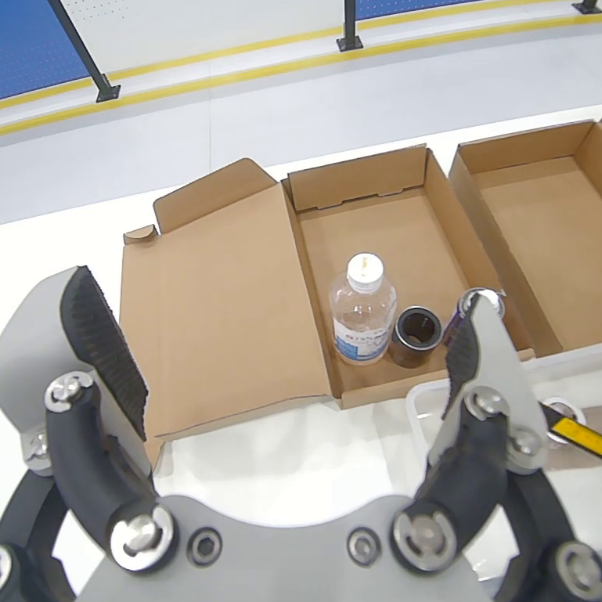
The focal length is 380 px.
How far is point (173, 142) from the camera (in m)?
1.941
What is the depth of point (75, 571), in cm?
38.8
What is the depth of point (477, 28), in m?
2.184
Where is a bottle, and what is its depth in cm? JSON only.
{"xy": [364, 297], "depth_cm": 33.5}
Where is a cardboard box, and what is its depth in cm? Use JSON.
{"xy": [225, 309], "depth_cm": 47.5}
